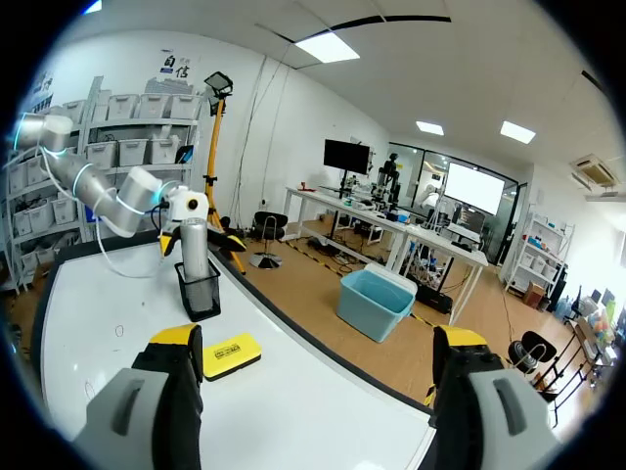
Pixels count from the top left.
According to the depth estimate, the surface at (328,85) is 3.0 m from the camera.
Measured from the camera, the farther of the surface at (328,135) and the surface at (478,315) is the surface at (328,135).
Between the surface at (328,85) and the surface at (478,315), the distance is 4.3 m.
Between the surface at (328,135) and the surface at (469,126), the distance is 2.8 m.
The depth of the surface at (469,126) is 2.7 m.
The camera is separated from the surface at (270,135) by 2.7 m.
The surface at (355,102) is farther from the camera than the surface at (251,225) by 0.6 m.
